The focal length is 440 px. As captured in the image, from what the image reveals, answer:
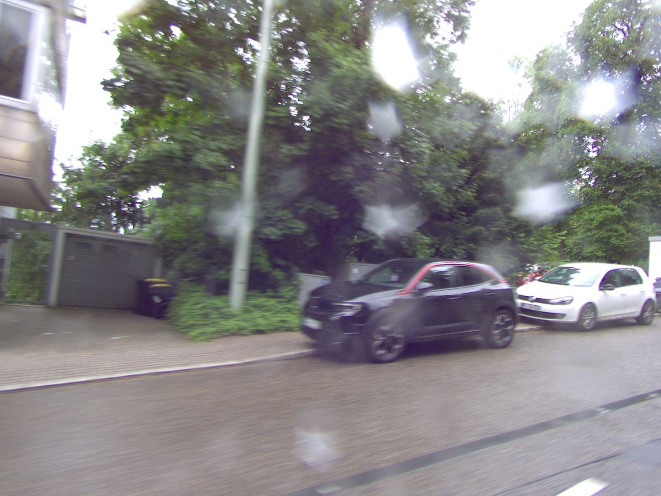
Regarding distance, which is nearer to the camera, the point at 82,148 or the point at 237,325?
the point at 237,325

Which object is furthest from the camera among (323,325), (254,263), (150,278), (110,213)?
(110,213)

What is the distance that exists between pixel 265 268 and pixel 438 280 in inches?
155

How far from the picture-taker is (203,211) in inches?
348

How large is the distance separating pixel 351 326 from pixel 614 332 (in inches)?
258

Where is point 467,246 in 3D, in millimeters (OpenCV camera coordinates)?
(3983, -44, 12868)

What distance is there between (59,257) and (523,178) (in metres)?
13.8

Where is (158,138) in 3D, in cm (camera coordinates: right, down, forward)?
(-327, -200, 822)

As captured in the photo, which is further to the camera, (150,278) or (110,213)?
(110,213)

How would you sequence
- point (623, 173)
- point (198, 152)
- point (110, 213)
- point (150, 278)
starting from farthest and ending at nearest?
1. point (623, 173)
2. point (110, 213)
3. point (150, 278)
4. point (198, 152)

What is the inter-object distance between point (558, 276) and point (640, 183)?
91.5ft

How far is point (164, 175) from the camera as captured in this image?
434 inches

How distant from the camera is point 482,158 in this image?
44.4ft

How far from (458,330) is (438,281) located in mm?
910

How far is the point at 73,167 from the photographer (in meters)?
21.0

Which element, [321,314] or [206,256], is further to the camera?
[206,256]

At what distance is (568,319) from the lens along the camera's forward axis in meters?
10.2

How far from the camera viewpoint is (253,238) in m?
10.2

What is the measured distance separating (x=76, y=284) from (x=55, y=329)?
4.51 m

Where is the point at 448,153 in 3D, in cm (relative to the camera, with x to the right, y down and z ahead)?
(309, -239, 1160)

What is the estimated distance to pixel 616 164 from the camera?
3223cm

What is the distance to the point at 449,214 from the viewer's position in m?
14.1

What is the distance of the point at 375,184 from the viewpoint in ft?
32.5
